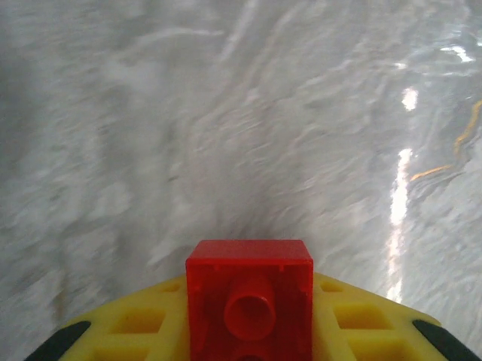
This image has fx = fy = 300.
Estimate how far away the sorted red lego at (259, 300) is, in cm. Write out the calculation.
True size: about 2.9 cm
Edges: (188, 300), (312, 300)
Apparent size = 312 - 188 = 124 px
Depth = focal length * true size / apparent size = 300 * 2.9 / 124 = 7.0 cm
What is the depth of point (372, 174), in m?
0.104
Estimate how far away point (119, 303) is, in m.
0.072
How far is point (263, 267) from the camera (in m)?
0.071
